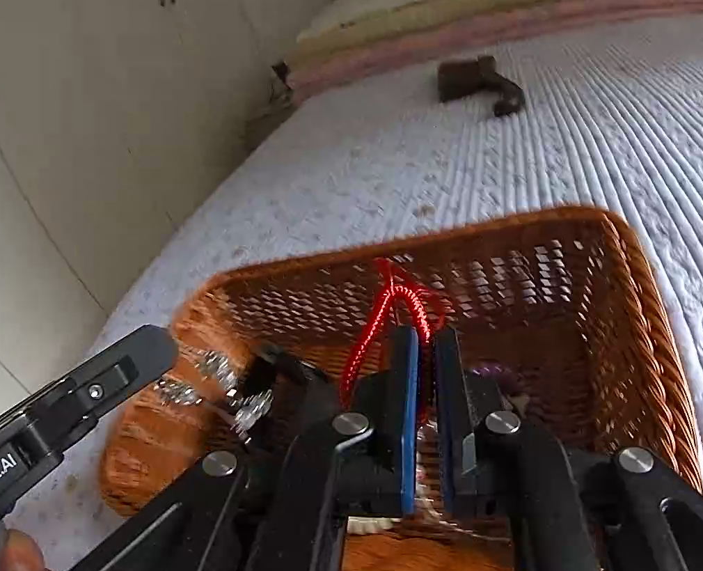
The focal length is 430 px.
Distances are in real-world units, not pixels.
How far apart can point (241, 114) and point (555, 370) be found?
1.798 meters

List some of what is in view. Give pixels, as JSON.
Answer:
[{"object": "chain", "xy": [252, 409]}]

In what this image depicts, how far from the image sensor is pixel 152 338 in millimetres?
152

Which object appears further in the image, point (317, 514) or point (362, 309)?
point (362, 309)

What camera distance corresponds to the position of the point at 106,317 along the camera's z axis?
115.3 centimetres

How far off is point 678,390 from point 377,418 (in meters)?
0.103

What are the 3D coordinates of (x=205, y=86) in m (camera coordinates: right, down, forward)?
(-0.619, -0.768, 1.528)

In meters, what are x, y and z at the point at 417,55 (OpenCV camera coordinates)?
(0.142, -0.543, 0.903)

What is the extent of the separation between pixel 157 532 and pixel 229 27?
2.013 m

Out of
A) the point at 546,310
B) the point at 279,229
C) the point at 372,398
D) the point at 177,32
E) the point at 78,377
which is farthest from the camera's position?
the point at 177,32

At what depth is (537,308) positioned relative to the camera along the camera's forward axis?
22.3cm

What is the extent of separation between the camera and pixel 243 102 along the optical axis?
1.714m

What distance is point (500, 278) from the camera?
22.5cm

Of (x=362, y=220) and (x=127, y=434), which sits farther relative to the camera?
(x=362, y=220)

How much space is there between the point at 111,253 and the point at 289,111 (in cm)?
88.3

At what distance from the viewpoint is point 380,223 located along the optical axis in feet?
1.323

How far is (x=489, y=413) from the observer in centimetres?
8.7

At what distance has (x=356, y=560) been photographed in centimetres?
15.5
